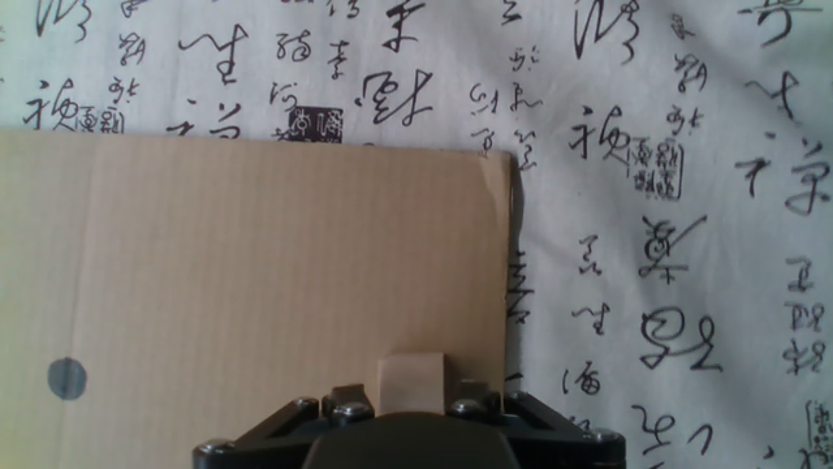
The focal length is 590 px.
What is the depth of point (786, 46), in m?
0.30
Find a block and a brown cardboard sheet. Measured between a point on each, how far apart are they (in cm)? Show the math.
Block: at (410, 382), depth ≈ 26.8 cm
Brown cardboard sheet: at (260, 261), depth ≈ 30.8 cm
Gap in the image plane ≈ 9.5 cm
Depth gap = 30.8 - 26.8 = 4.0 cm
Distance = sqrt(gap in the image plane^2 + depth gap^2) = sqrt(9.5^2 + 4.0^2) = 10.3 cm
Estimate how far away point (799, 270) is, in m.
0.29
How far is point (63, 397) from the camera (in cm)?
30.7
